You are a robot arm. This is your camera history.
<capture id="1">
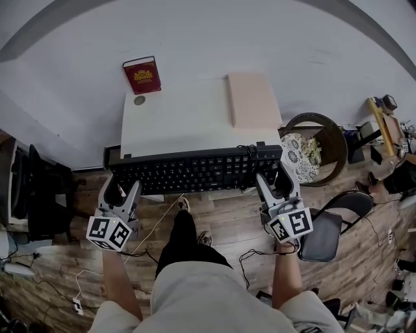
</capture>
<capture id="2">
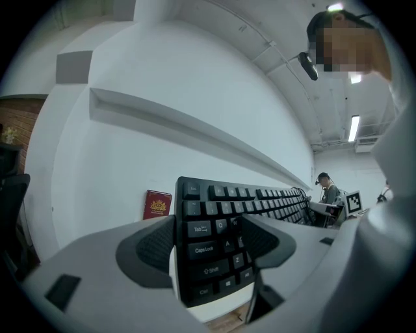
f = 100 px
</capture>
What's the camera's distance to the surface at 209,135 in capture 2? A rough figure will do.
About 76 cm

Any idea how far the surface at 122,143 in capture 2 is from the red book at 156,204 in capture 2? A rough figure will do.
About 45 cm

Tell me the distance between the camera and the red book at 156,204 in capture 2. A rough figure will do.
About 54 cm

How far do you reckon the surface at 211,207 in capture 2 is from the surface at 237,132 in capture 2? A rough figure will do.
About 70 cm

